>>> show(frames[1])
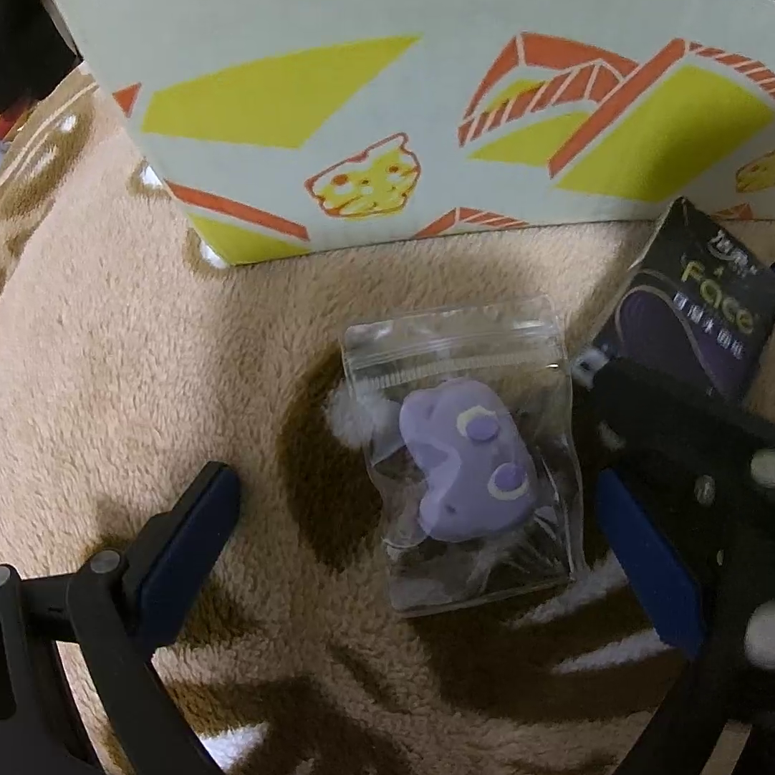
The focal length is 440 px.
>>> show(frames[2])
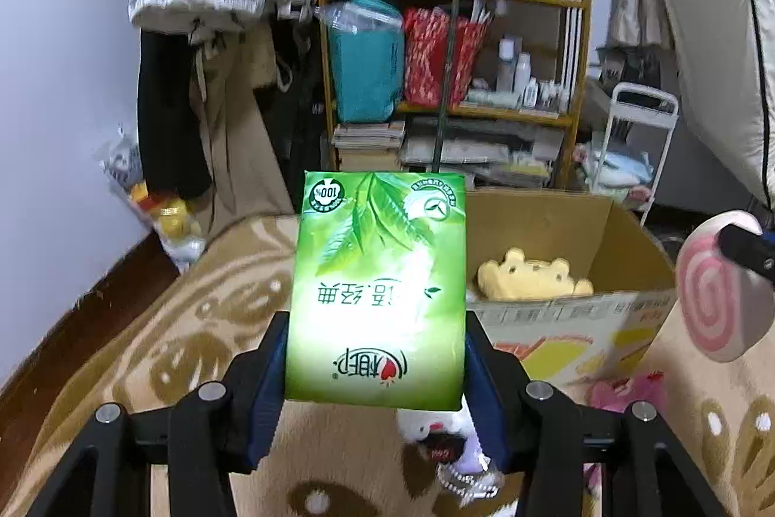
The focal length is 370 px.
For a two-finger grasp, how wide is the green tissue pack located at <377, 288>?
2 in
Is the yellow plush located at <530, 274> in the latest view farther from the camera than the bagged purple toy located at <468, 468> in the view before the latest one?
yes
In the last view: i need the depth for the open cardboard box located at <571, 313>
9 in
